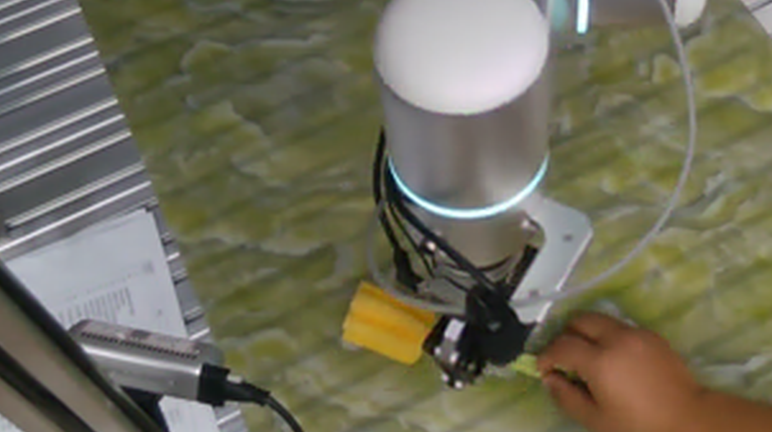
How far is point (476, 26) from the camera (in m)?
0.593
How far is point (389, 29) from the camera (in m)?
0.597
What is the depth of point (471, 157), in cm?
65.2
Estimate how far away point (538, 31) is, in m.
0.607
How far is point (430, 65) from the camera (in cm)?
59.0
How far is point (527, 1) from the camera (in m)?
0.606
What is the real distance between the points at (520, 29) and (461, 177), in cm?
11.4
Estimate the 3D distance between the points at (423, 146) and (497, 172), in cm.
4.8
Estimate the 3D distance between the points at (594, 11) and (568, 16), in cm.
2.8
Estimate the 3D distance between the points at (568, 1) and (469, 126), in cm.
11.4
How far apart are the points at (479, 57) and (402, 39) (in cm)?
4.0
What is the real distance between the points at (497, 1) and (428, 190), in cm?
14.5
